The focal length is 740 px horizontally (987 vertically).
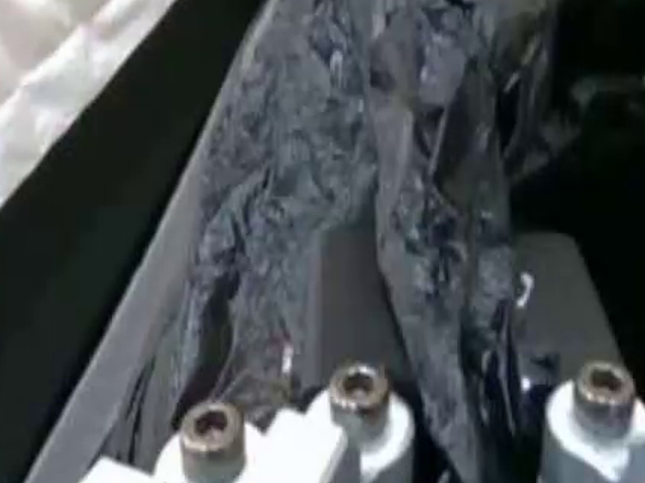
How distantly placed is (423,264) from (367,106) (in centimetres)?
3.2

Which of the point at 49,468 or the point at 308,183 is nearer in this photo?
the point at 308,183

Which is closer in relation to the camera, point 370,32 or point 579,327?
point 579,327

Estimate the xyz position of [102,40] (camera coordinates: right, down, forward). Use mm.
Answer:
(-162, -112, 553)

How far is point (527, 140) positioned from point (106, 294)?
53.3 centimetres

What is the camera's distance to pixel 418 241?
11.0cm

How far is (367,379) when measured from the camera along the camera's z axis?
95mm

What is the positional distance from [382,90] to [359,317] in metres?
0.034

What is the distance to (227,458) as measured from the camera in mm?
88

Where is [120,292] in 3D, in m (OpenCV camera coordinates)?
(-0.171, 0.033, 0.642)

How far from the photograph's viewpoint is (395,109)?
123 mm

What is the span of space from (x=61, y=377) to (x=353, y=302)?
50.2 cm

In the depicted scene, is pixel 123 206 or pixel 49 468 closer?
pixel 49 468

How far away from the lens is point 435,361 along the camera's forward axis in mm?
101

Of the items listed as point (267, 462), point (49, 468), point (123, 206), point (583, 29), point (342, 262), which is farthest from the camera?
point (123, 206)

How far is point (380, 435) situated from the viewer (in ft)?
0.304

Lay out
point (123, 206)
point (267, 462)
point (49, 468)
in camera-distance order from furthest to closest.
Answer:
point (123, 206)
point (49, 468)
point (267, 462)

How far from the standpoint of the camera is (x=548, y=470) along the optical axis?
0.297 feet

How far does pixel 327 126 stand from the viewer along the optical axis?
13.7 cm

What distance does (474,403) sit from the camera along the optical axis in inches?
3.90

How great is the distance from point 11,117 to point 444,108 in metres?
0.405

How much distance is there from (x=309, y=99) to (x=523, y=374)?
64 mm

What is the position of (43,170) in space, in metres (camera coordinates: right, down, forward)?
(-0.204, -0.039, 0.553)
